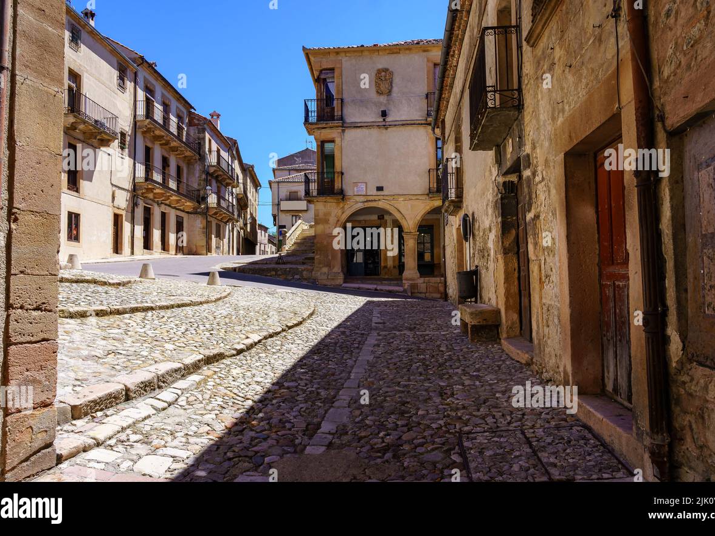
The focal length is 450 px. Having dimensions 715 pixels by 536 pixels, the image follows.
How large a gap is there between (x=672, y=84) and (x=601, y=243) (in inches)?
68.5

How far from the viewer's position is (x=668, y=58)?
242cm

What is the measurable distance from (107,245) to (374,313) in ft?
60.7

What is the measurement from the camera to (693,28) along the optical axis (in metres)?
2.20

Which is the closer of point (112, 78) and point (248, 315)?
point (248, 315)

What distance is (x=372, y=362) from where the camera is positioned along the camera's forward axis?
239 inches

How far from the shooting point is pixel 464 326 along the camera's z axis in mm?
8294

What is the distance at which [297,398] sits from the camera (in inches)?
181

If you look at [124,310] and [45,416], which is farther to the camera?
[124,310]

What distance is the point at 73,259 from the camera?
13.7m

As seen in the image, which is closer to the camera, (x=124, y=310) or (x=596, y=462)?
(x=596, y=462)

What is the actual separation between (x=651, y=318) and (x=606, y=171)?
1717mm

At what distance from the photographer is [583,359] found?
12.8 feet

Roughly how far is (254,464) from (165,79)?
32.3 metres

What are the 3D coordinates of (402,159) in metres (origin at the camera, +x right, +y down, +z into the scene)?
(2.16, -5.16, 21.51)

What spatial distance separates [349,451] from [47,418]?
2.01 metres

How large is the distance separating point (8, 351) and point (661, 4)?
4.28m

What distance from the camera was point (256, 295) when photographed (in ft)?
39.9

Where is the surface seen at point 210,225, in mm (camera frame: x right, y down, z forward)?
(-11147, -3243, 34516)

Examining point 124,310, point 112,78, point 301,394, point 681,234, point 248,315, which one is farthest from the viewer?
point 112,78

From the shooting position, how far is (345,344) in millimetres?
7501

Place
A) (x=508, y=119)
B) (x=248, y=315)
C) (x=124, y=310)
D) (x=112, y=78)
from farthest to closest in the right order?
(x=112, y=78), (x=248, y=315), (x=124, y=310), (x=508, y=119)

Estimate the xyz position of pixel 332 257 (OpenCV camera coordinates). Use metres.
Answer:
(-1.12, -0.46, 20.80)
